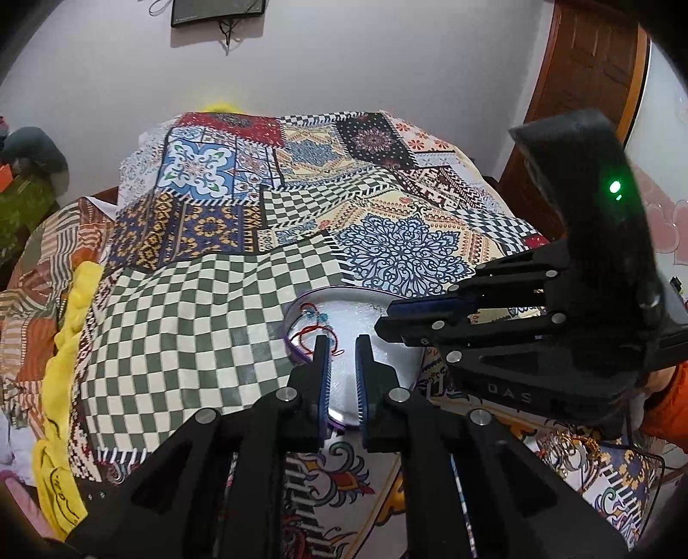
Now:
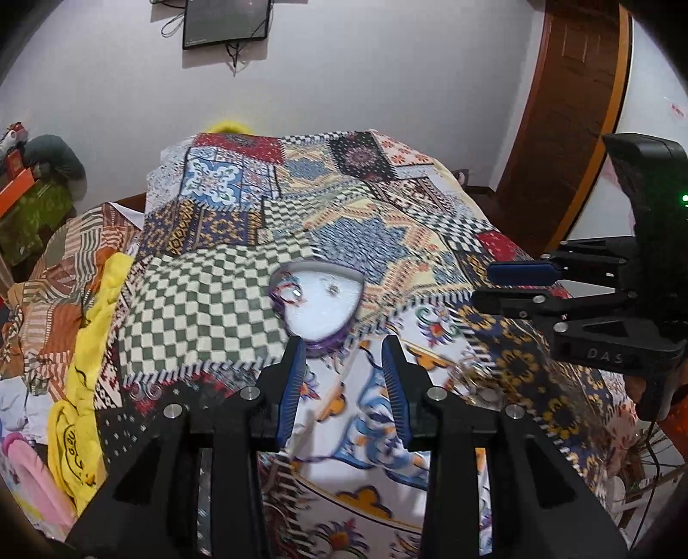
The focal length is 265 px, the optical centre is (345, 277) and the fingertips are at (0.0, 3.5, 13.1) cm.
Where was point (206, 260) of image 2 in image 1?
[187, 280]
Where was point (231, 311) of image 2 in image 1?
[229, 362]
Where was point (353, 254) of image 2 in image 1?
[396, 270]
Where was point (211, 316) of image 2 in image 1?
[199, 372]
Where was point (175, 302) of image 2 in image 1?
[146, 349]
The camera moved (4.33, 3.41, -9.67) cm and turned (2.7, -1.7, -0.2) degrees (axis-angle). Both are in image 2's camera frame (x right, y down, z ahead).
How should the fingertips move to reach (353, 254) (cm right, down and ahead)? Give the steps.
Same point in image 1: (396, 270)
Lens distortion: small
Without the rotation = (396, 270) rotated by (-2.7, 1.7, 0.2) degrees = (404, 283)
Shift in x = 404 - 353 = 51 px
Pixels from centre = 404 - 345 = 59 px
Depth = (focal length * move right - pixels from centre * move ahead) / shift = (265 * 4.33 - 59 * (-9.67)) / 51 = (1147.45 - (-570.53)) / 51 = 1717.98 / 51 = 33.7 cm
Right of the camera = (x - centre x) * depth / focal length = (353 - 345) * 33.7 / 265 = 1.0 cm
Down from the camera = (y - centre y) * depth / focal length = (254 - 277) * 33.7 / 265 = -2.9 cm
From the fingertips = (right, down, depth) - fingertips = (1.0, -2.9, 33.7) - (0.0, 3.5, 13.1) = (1.0, -6.4, 20.6) cm
Would closing now pinch that exact spot? no
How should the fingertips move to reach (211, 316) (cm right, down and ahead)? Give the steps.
Same point in image 1: (199, 372)
Lens distortion: too large to triangulate
Depth: about 25.9 cm
Right of the camera: about -14.4 cm
Down from the camera: about 4.2 cm
From the fingertips = (right, down, depth) - fingertips = (-14.4, 4.2, 25.9) - (0.0, 3.5, 13.1) = (-14.4, 0.7, 12.8) cm
Would closing now pinch that exact spot? no
